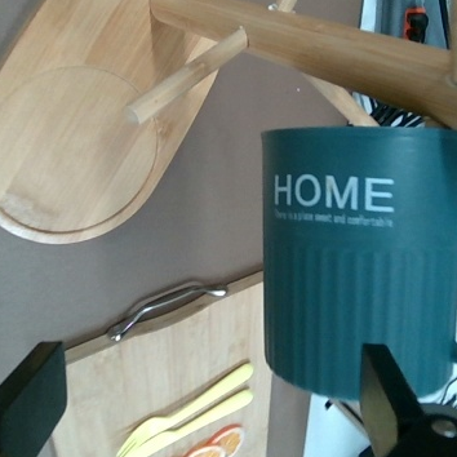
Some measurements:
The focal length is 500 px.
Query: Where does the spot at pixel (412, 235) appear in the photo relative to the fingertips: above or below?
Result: The spot at pixel (412, 235) appears above the fingertips in the photo.
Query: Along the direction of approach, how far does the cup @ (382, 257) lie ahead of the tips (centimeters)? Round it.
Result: Still 1 cm.
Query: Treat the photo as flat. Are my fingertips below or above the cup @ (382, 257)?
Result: In the photo, the fingertips are below the cup @ (382, 257).
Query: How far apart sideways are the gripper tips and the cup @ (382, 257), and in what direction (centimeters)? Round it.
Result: Approximately 6 cm to the right.
